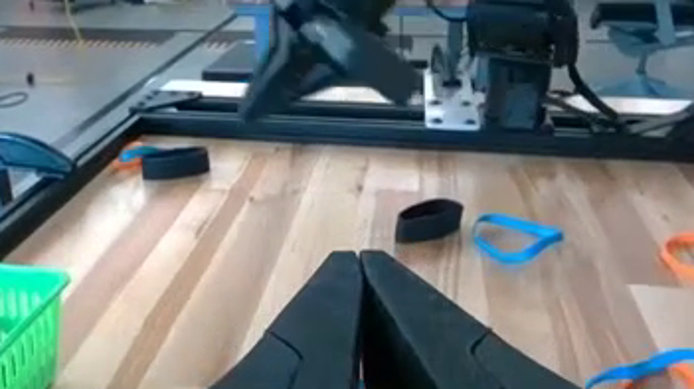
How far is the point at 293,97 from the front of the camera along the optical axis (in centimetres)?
41.9

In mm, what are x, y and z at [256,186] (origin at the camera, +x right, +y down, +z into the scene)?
(-77, -7, 532)

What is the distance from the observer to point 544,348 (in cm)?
35.5

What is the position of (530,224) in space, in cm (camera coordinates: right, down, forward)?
(12.9, 2.1, 46.5)

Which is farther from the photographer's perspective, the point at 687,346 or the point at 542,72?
the point at 542,72

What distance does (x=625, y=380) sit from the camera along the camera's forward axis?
1.082 ft

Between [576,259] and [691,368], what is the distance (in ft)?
0.37

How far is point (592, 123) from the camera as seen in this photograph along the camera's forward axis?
0.61 m

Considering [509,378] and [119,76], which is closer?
[509,378]

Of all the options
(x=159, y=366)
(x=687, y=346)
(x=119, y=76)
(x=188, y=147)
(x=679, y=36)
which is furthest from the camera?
(x=119, y=76)

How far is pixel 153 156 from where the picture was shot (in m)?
0.54

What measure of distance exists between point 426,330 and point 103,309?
343mm

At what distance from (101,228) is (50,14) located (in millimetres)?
5453

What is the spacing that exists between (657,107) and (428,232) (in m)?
0.42

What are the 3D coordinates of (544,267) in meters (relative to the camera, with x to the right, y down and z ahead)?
(0.127, 0.047, 0.426)

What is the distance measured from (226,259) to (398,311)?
1.181 ft

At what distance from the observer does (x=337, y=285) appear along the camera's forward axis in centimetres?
9.0

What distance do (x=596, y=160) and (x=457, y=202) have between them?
0.604ft

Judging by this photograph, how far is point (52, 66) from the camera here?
4.00 m

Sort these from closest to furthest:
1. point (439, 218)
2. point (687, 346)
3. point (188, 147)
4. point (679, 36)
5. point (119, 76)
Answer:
1. point (687, 346)
2. point (439, 218)
3. point (188, 147)
4. point (679, 36)
5. point (119, 76)

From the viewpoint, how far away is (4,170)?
0.51 meters

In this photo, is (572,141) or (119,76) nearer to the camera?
(572,141)

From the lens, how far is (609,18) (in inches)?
114.05
